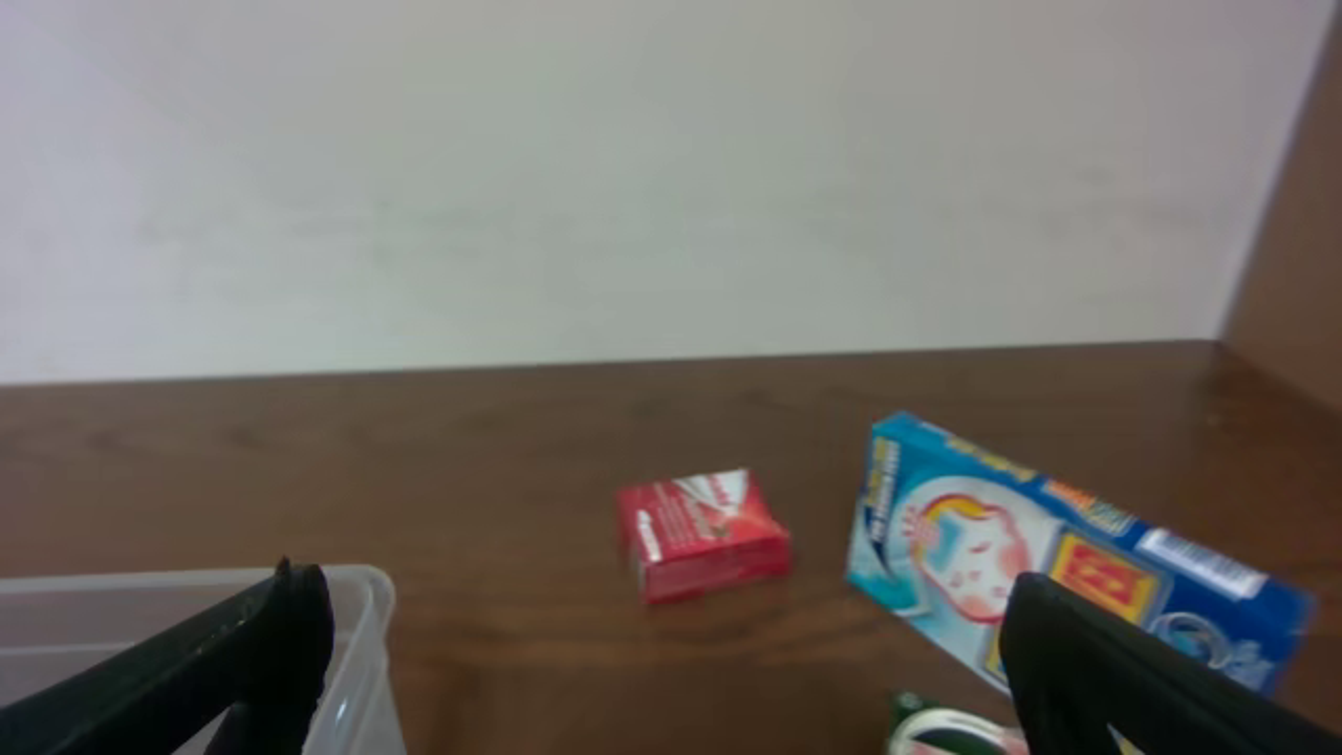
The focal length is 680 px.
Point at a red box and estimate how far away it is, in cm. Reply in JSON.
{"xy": [705, 537], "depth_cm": 37.2}
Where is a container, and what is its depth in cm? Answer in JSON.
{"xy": [72, 617], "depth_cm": 27.4}
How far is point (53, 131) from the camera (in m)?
0.541
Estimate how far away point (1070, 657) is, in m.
0.078
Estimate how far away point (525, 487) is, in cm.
47.6
